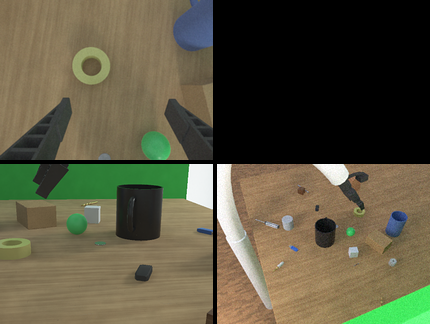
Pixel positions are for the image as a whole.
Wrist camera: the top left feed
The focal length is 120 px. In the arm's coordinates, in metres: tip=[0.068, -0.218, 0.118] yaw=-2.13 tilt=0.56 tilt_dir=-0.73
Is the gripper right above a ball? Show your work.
Ball: at (155, 146)
Spot straight below the gripper: (107, 95)
Offset right in the image ≈ 0.067 m
Offset up in the image ≈ -0.068 m
Image right, in the arm's axes = (cos(yaw), sin(yaw)) = (cos(-2.13), sin(-2.13)) = (-0.531, -0.848)
Image up, in the arm's axes = (-sin(yaw), cos(yaw)) = (0.848, -0.531)
Move = offset right × image right + offset up × image up = 0.067 × (-0.531, -0.848) + (-0.068) × (0.848, -0.531) = (-0.093, -0.021) m
Target = tip + move = (0.068, -0.218) + (-0.093, -0.021) = (-0.025, -0.239) m
Length of the move = √((-0.093)² + (-0.021)²) = 0.095 m
Lined up (within 0.02 m)? 0.095 ≥ 0.02, so no
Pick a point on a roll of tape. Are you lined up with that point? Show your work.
Roll of tape: at (86, 56)
Spot straight below the gripper: (107, 95)
Offset right in the image ≈ -0.036 m
Offset up in the image ≈ 0.063 m
Image right, in the arm's axes = (cos(yaw), sin(yaw)) = (cos(-2.13), sin(-2.13)) = (-0.531, -0.848)
Image up, in the arm's axes = (-sin(yaw), cos(yaw)) = (0.848, -0.531)
Move = offset right × image right + offset up × image up = -0.036 × (-0.531, -0.848) + 0.063 × (0.848, -0.531) = (0.073, -0.003) m
Target = tip + move = (0.068, -0.218) + (0.073, -0.003) = (0.141, -0.221) m
Length of the move = √(0.073² + (-0.003)²) = 0.073 m
Lined up (within 0.02 m)? 0.073 ≥ 0.02, so no
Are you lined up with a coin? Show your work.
Coin: at (104, 156)
Spot straight below the gripper: (107, 95)
Offset right in the image ≈ -0.003 m
Offset up in the image ≈ -0.101 m
Image right, in the arm's axes = (cos(yaw), sin(yaw)) = (cos(-2.13), sin(-2.13)) = (-0.531, -0.848)
Image up, in the arm's axes = (-sin(yaw), cos(yaw)) = (0.848, -0.531)
Move = offset right × image right + offset up × image up = -0.003 × (-0.531, -0.848) + (-0.101) × (0.848, -0.531) = (-0.084, 0.056) m
Target = tip + move = (0.068, -0.218) + (-0.084, 0.056) = (-0.016, -0.162) m
Length of the move = √((-0.084)² + 0.056²) = 0.101 m
Lined up (within 0.02 m)? 0.101 ≥ 0.02, so no
